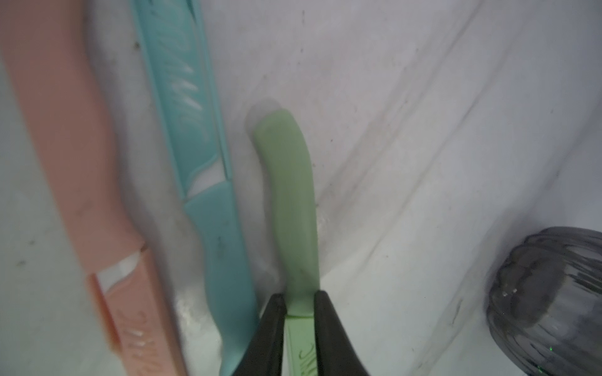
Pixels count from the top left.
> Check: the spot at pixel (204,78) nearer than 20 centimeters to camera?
yep
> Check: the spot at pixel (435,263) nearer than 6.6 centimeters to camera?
nope
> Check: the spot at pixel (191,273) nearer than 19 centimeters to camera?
yep
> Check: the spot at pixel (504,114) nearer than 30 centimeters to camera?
yep
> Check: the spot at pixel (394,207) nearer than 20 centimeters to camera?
yep
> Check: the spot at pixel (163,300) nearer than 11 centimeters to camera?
yep
